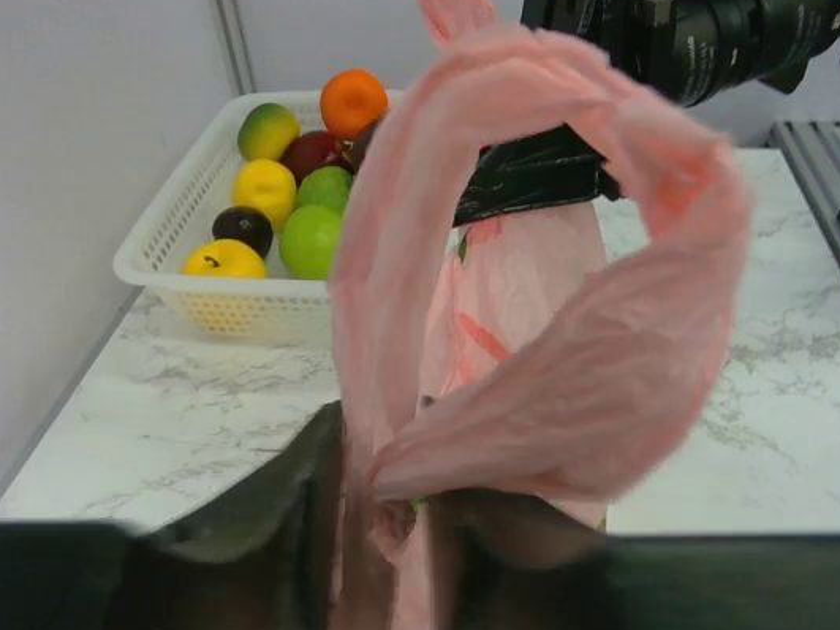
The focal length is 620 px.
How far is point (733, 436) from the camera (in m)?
0.48
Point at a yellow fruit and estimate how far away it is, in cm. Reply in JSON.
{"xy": [225, 255], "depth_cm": 56.8}
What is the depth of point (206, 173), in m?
0.66
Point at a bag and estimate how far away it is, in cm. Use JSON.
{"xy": [565, 420], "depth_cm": 9.3}
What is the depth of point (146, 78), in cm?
67.9
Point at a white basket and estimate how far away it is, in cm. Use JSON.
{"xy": [277, 309], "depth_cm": 52.6}
